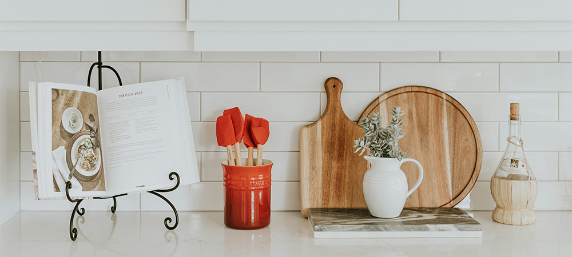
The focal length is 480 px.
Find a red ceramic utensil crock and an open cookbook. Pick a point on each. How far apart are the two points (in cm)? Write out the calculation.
Red ceramic utensil crock: pixel (247, 196), depth ≈ 115.1 cm
Open cookbook: pixel (110, 138), depth ≈ 117.0 cm
Offset in the image plane ≈ 36.2 cm
Depth offset = 117.0 - 115.1 = 1.9 cm
Straight-line distance = sqrt(offset in the image plane^2 + depth offset^2) = sqrt(36.2^2 + 1.9^2) = 36.2 cm
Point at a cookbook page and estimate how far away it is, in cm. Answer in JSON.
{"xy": [71, 141], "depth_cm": 110.5}
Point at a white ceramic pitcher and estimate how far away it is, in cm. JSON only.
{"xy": [387, 186], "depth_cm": 114.0}
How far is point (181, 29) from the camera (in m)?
1.031
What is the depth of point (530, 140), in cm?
132.5
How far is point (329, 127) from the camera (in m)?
1.279
